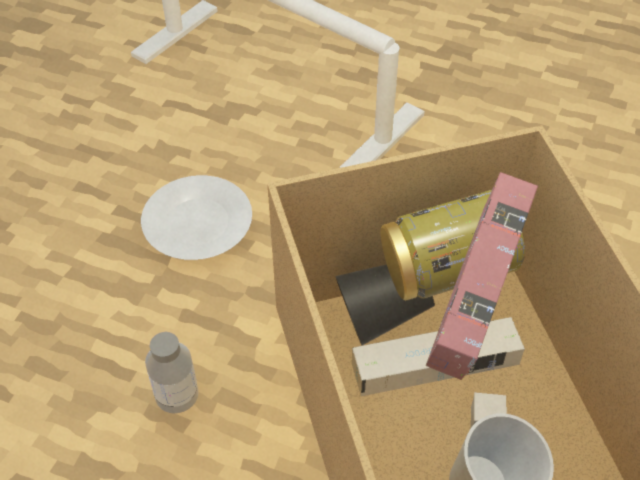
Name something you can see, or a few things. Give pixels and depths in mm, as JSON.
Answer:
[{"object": "jar", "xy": [435, 246], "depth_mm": 908}, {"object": "cup", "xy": [377, 302], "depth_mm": 979}]

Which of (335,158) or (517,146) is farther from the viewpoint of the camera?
(335,158)

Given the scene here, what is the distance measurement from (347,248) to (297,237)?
6.9 centimetres

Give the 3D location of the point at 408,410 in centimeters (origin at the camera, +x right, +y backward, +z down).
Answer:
(9.7, -100.2, 18.6)

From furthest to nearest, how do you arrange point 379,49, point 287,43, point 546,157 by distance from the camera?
point 287,43
point 379,49
point 546,157

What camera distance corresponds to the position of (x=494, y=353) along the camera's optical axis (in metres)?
1.006

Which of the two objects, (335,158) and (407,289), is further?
(335,158)

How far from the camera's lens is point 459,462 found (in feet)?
2.905

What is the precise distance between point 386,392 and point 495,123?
46.4 cm

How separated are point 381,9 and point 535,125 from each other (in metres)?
0.335

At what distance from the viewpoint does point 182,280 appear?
1.118 m

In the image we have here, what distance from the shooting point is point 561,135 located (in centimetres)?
127.3

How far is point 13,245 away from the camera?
1.154 m

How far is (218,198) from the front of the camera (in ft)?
3.914

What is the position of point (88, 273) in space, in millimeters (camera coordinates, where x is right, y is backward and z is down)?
(-284, -1125, 41)

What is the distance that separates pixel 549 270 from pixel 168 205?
48.7cm

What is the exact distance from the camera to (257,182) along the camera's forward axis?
4.002 ft

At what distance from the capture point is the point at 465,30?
1.419 meters
